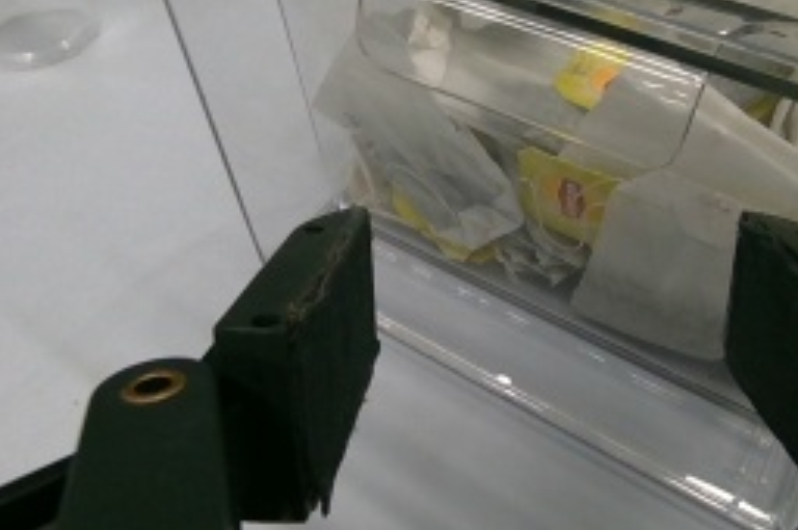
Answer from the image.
Give me the width of the yellow tag seen at (565,191), please.
Roughly 19 mm

Find the depth of the tea bag seen at (653,291).
Roughly 157 mm

I'd like the distance from the camera to the yellow tag seen at (565,191).
Roughly 146 mm

